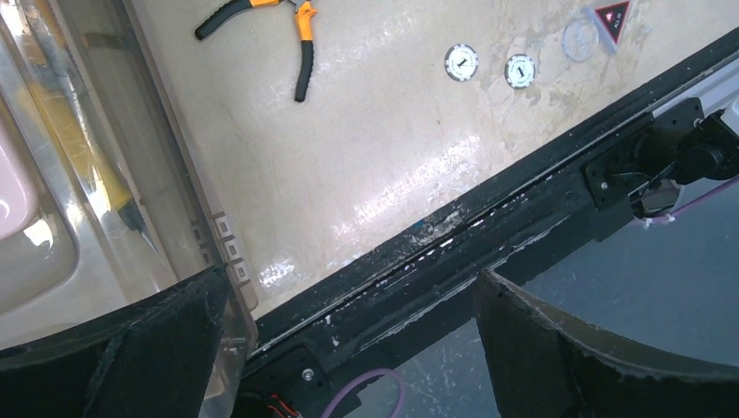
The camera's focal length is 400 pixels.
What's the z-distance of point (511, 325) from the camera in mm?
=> 110 mm
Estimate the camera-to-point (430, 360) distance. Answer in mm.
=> 509 mm
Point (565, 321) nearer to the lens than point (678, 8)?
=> Yes
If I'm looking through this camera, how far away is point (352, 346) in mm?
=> 479 mm
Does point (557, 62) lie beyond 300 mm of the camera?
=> Yes
